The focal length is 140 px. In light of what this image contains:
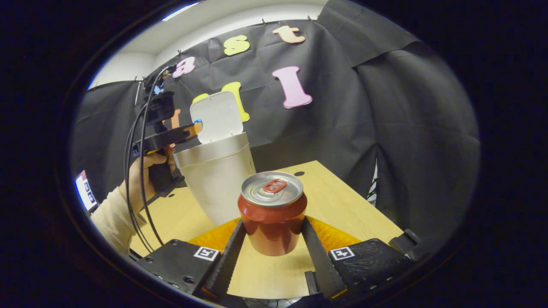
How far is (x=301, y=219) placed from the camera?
104 mm

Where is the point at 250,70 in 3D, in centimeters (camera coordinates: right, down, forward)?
(-16.3, -62.8, 68.2)

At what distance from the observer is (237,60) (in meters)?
0.666

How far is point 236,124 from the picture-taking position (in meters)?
0.460

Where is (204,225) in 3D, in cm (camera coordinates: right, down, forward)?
(-24.8, 26.4, 37.4)

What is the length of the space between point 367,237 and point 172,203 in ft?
2.936

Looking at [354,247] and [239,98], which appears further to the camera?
[239,98]

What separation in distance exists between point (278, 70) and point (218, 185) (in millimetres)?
761

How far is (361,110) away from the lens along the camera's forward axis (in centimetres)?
64.8

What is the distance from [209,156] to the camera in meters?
0.300

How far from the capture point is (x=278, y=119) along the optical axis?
0.739 meters

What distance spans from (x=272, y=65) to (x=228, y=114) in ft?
1.755

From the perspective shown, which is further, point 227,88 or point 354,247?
point 227,88

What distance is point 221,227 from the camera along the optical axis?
10.4 centimetres

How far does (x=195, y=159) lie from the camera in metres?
0.297

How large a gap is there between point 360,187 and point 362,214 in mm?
622

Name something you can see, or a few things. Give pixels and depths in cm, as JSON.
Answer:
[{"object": "pop can", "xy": [273, 211], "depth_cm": 8.9}, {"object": "desktop", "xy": [342, 209], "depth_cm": 33.4}]

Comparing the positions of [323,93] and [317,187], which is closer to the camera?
[317,187]
